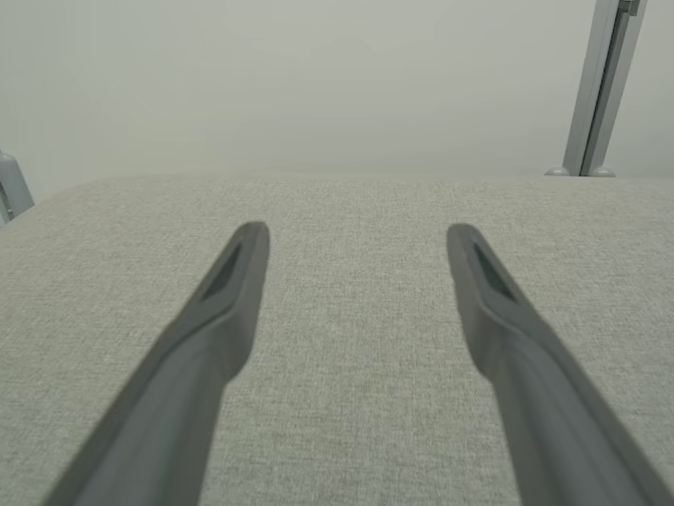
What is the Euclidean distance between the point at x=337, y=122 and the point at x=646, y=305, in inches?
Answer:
Roughly 21.7 in
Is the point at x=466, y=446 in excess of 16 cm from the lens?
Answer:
Yes
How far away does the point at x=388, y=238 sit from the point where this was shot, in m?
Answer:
Roughly 0.344 m
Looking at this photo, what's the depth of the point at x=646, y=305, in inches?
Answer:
Roughly 10.4 in
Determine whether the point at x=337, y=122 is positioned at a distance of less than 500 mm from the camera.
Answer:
No
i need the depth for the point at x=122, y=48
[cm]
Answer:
Roughly 72.3 cm
